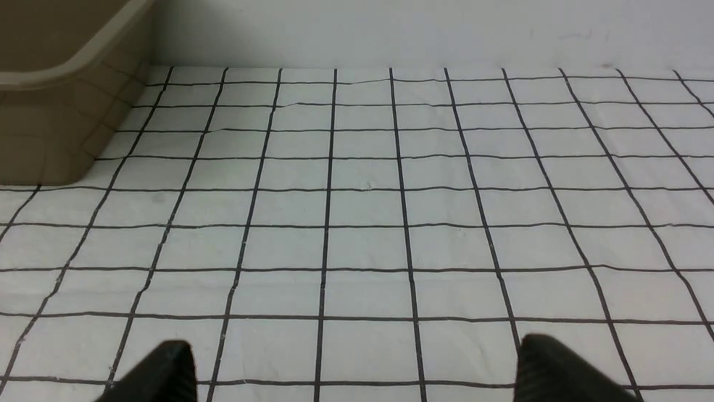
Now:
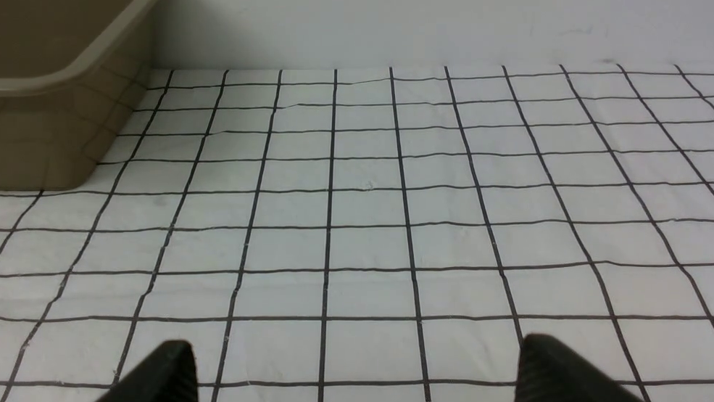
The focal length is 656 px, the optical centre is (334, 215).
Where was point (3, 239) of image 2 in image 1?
[0, 233]
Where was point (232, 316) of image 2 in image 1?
[229, 314]
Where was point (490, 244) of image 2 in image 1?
[487, 247]
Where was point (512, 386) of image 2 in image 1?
[509, 388]
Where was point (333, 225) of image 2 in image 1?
[331, 224]
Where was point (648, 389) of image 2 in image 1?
[643, 393]
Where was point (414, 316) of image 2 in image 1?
[411, 317]
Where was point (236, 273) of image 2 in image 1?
[234, 271]
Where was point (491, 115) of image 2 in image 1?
[490, 117]
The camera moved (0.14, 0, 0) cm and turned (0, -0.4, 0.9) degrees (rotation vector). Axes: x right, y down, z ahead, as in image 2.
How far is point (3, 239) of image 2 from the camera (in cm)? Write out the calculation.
Match in image 1: (0, 233)
Lens distortion: small
With the camera's turn undone = (0, 233) rotated by (0, 0.4, -0.9) degrees = (6, 238)
Shift in x = 6 - 3 = 3 px, too small to triangulate
Depth ≈ 40.3 cm
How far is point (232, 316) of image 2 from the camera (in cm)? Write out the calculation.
Match in image 1: (229, 314)
Lens distortion: small
With the camera's turn undone = (229, 314) rotated by (0, 0.4, -0.9) degrees = (235, 315)
Shift in x = 235 - 232 = 3 px, too small to triangulate
Depth ≈ 33.7 cm
